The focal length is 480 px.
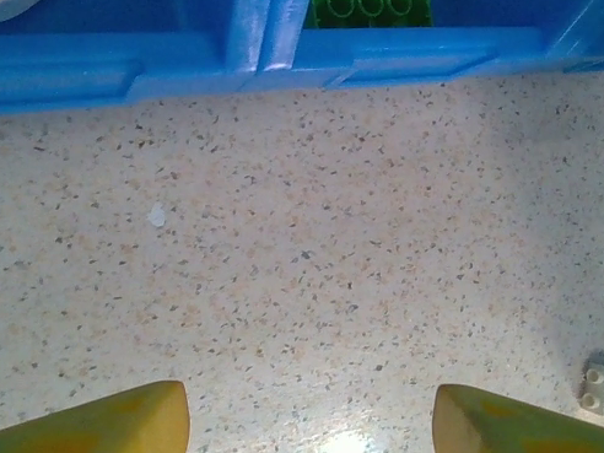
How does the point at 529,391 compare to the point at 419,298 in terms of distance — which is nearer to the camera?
the point at 419,298

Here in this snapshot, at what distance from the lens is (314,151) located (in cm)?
23.9

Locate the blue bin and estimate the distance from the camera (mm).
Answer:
[95,69], 152 mm

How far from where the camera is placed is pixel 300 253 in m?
0.236

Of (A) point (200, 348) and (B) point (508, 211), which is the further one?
(B) point (508, 211)

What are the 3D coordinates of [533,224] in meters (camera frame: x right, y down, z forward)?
(0.144, -0.002, 0.295)

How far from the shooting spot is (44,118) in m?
0.193

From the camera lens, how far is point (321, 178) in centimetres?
24.0

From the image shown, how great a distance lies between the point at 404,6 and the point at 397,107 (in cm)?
4.9

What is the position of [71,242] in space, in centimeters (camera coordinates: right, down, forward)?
(-9.5, 0.7, 19.7)

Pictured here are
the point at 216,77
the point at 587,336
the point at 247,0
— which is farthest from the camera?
the point at 587,336

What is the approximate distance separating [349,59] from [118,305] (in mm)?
139

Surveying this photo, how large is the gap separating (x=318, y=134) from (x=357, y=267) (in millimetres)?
71

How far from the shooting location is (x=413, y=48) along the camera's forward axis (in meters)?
0.195

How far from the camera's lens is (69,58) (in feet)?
0.481

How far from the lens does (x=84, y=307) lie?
19.8cm

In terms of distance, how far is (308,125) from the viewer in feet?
0.778

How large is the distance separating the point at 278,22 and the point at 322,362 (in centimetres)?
16.1
